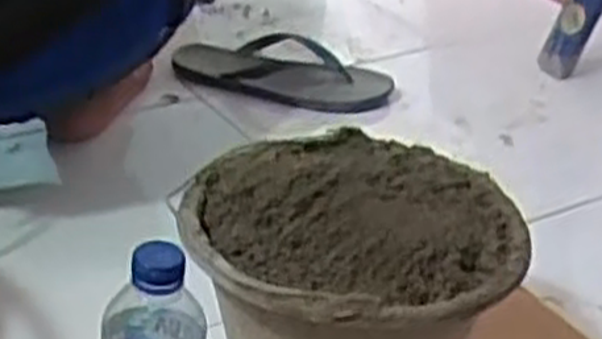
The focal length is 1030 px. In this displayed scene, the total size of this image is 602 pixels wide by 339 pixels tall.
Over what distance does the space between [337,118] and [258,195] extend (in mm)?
551

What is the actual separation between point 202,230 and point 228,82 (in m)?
0.595

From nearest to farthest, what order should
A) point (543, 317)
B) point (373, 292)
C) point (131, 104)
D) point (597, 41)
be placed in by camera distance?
point (373, 292)
point (543, 317)
point (131, 104)
point (597, 41)

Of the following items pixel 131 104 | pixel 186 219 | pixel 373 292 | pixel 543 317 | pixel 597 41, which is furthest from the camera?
pixel 597 41

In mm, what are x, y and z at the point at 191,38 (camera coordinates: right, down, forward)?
(-150, -179, 1426)

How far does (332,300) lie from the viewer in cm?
67.7

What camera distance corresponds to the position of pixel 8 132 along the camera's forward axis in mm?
1138

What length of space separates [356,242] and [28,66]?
1.567 feet

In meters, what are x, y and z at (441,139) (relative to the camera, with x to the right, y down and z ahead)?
(0.175, -0.037, 1.304)

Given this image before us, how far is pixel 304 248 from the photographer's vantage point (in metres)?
0.737

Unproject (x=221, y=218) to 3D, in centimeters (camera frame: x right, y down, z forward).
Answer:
(-6.0, 3.7, 78.0)

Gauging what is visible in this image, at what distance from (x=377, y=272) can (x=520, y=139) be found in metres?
0.595

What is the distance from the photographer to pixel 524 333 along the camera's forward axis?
92.9 centimetres

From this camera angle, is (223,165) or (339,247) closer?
(339,247)

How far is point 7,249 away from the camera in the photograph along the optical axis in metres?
0.983

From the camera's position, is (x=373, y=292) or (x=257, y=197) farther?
(x=257, y=197)

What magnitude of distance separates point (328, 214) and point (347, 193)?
0.089ft

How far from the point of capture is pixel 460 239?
2.467 feet

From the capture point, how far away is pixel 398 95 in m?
1.346

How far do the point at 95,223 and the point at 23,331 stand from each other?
15.5cm

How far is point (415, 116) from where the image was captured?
1356mm

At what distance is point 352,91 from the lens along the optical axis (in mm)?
1317

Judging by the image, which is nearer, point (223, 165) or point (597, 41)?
point (223, 165)
